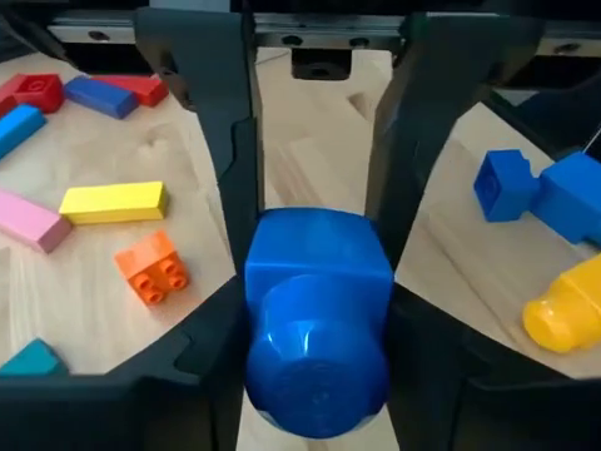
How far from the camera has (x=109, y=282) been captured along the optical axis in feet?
0.814

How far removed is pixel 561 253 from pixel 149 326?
0.243 metres

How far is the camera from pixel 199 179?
30.0 centimetres

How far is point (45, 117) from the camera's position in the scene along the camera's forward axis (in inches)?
14.21

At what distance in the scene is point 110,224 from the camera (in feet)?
0.911

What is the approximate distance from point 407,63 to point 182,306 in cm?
18.6

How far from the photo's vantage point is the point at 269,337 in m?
0.073

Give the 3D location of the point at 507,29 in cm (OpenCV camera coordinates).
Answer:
(4.6, -4.4, 9.4)

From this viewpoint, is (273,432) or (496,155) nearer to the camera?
(273,432)

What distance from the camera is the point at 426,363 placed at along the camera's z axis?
71mm

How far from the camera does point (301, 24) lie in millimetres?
115

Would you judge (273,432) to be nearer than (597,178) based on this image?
Yes

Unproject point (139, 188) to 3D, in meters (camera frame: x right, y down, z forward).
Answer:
(-0.113, -0.026, 0.278)

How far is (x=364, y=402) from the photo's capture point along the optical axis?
0.240 ft

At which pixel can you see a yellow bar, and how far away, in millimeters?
[114, 199], 273 millimeters

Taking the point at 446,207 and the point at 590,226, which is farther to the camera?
the point at 446,207

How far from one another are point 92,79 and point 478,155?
0.340m

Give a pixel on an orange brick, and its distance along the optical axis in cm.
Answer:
(152, 268), 22.1 cm

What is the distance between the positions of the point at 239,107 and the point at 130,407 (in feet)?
0.275
